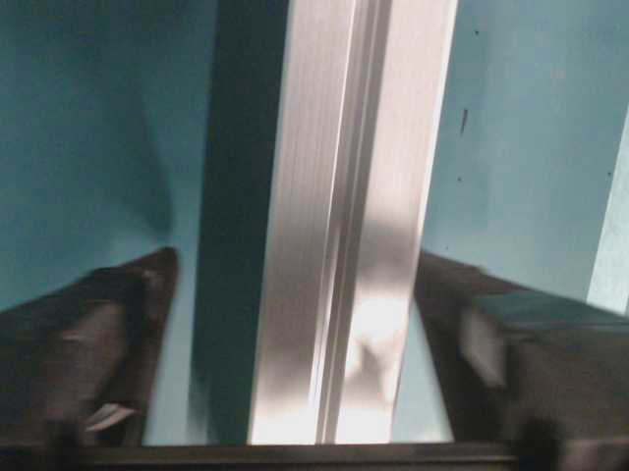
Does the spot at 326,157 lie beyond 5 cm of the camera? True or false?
true
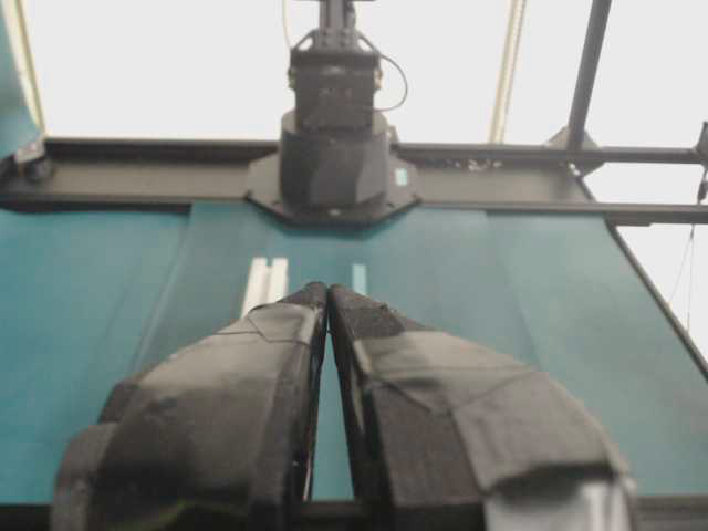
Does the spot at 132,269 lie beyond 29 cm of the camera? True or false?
true
